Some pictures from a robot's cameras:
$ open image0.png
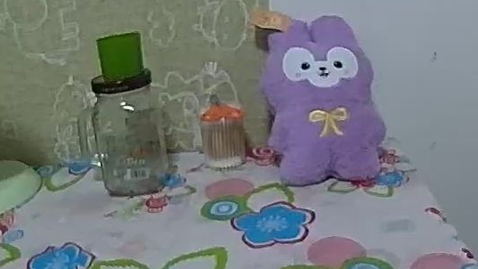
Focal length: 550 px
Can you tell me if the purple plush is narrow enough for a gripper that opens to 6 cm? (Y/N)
N
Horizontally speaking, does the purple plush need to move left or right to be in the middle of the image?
left
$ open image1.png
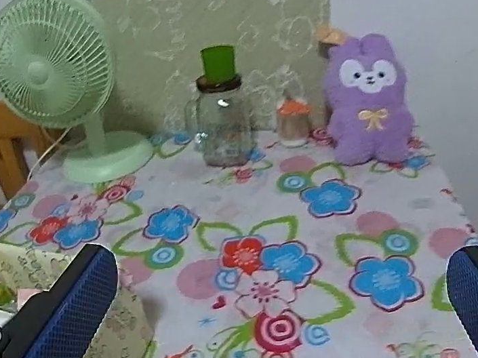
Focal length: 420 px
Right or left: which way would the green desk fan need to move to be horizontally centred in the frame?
right
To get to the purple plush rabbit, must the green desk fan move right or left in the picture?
right
